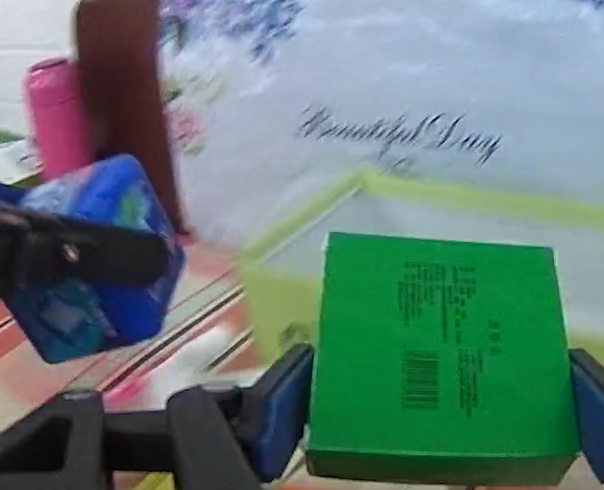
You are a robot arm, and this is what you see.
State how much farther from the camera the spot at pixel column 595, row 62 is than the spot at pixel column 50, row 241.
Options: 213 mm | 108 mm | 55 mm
213 mm
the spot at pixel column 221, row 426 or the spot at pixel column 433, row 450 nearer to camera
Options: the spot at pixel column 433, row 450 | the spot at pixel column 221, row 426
the spot at pixel column 221, row 426
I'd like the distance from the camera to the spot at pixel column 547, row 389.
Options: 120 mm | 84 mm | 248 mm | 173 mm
120 mm
